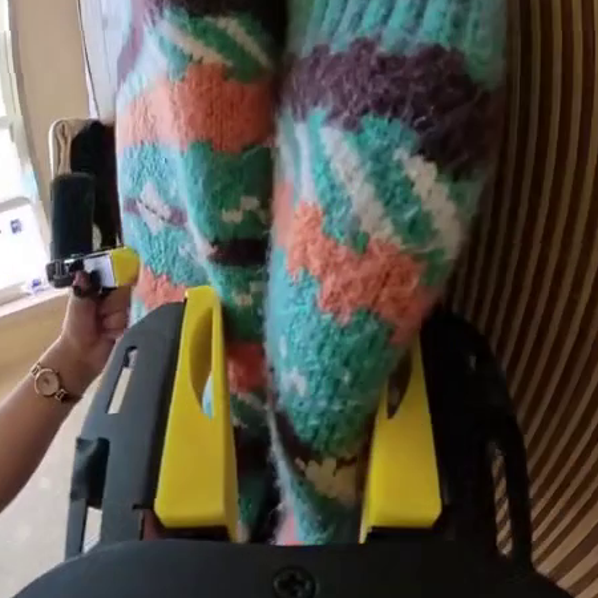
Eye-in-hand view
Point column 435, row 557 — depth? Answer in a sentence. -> From the lens, point column 435, row 557 is about 1.8 in away.
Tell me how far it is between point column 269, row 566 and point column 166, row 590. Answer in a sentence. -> Measured in 3D, the distance from point column 269, row 566 to point column 166, row 590 is 0.6 in.
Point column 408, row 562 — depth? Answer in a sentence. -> From the viewpoint of this photo, point column 408, row 562 is 1.8 in away.
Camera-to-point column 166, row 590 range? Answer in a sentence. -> The depth of point column 166, row 590 is 1.6 in.
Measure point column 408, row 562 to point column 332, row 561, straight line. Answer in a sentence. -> The distance of point column 408, row 562 from point column 332, row 561 is about 0.4 in.
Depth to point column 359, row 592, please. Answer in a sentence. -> Point column 359, row 592 is at a depth of 1.7 in.
